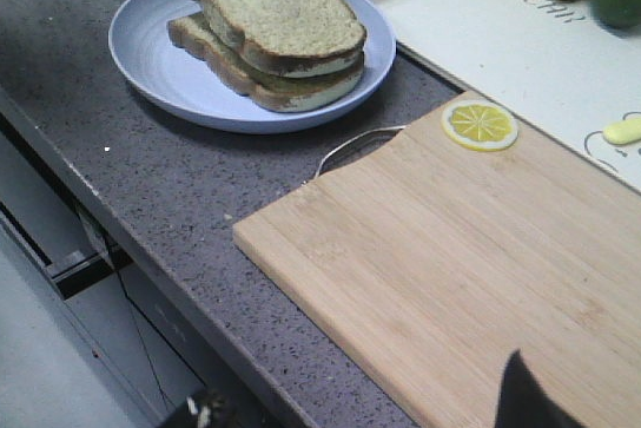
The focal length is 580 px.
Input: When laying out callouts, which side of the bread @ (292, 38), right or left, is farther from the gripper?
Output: left
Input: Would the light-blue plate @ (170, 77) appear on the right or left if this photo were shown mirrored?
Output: right
